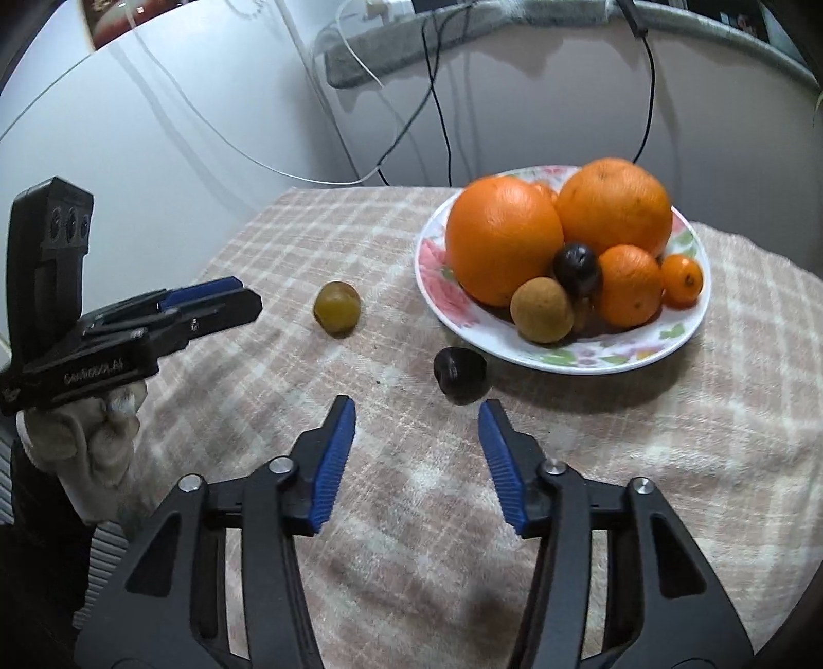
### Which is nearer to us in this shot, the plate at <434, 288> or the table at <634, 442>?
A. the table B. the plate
A.

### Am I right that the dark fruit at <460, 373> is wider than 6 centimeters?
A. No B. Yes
A.

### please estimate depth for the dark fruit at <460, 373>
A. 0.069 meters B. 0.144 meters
B.

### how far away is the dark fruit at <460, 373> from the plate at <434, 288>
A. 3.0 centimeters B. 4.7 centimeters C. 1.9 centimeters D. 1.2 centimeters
B.

